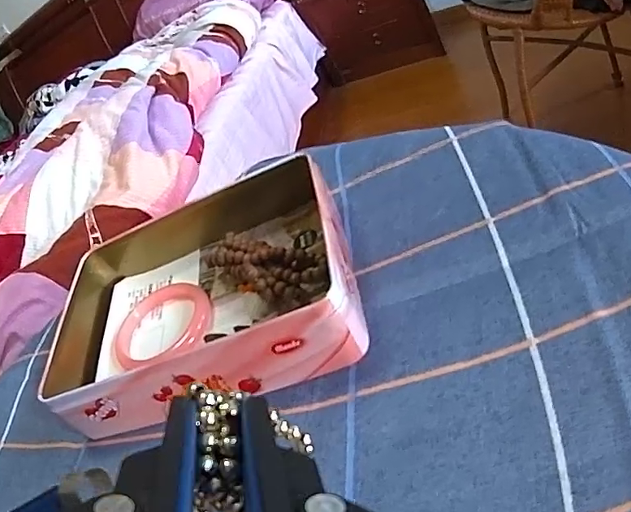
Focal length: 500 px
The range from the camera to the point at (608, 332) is 19.5 centimetres.
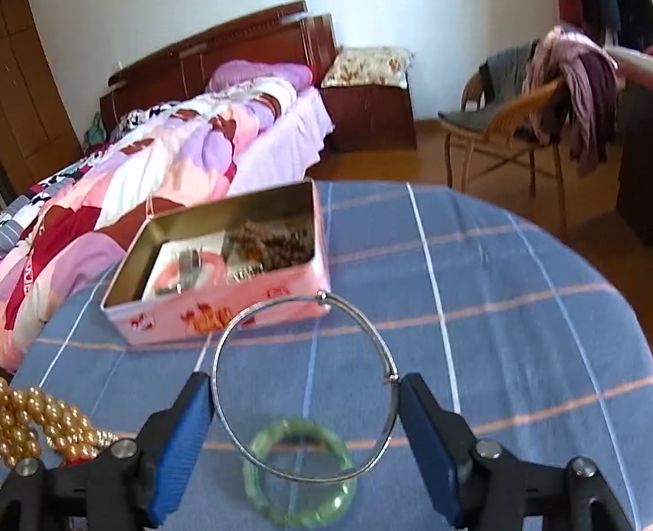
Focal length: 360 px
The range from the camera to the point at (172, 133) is 98.4 centimetres.
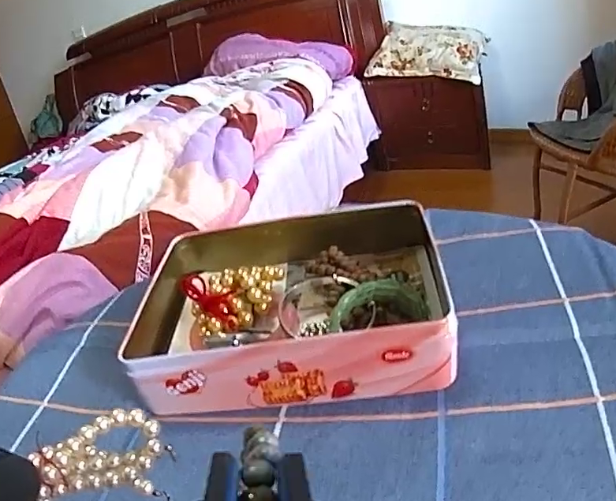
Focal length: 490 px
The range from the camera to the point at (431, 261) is 34.4 centimetres.
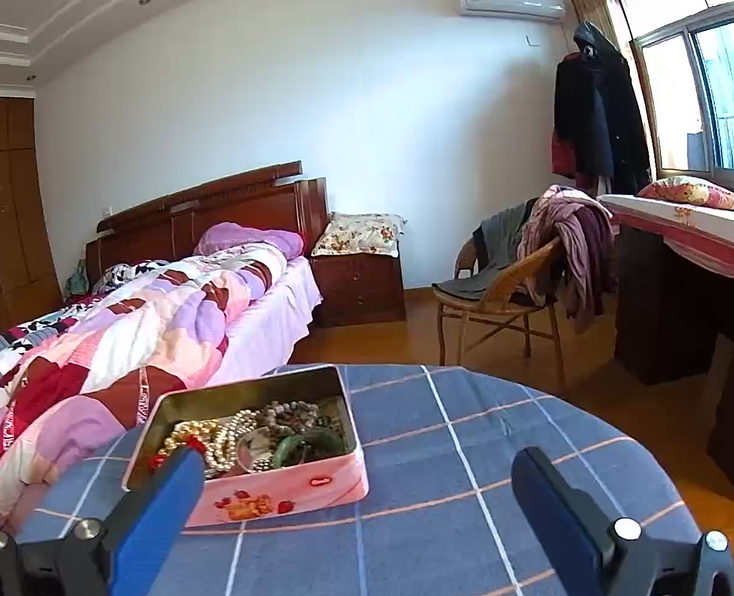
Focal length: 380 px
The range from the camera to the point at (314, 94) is 227.8 centimetres.
